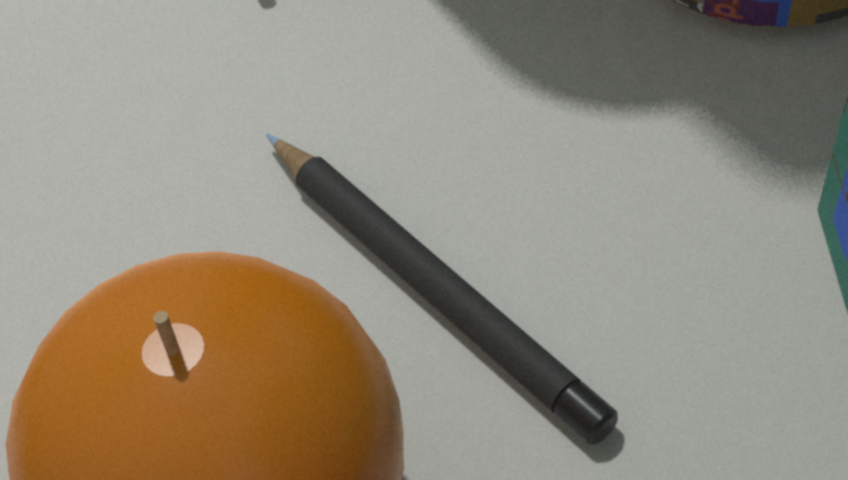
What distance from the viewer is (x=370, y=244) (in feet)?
1.096

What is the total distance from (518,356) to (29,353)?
0.116 metres

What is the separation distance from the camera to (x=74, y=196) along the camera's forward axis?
35.7 cm

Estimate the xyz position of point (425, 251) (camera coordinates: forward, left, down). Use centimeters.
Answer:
(32.8, 0.0, 0.3)

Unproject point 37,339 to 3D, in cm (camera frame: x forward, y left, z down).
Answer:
(33.1, 9.2, 2.4)

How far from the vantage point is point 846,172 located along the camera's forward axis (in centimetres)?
31.2

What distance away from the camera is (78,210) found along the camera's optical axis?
1.162ft

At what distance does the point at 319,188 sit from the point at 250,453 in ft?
0.384

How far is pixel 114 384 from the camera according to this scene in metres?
0.241

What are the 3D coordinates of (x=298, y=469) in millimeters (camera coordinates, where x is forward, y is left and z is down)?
(240, 22, 39)

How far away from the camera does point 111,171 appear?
36.1 cm

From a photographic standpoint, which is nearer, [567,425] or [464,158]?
[567,425]

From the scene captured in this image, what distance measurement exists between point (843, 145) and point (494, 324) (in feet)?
0.288

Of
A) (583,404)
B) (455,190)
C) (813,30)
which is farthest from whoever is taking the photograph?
(813,30)

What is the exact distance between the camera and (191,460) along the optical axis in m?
0.235

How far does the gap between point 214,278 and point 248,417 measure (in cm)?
3.1

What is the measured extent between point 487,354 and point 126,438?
0.103m

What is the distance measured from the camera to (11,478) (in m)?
0.253

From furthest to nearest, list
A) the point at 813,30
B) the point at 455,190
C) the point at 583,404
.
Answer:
the point at 813,30
the point at 455,190
the point at 583,404

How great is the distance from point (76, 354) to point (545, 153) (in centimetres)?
14.9

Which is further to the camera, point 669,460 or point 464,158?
point 464,158

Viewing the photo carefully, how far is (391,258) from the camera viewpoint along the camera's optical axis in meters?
0.330
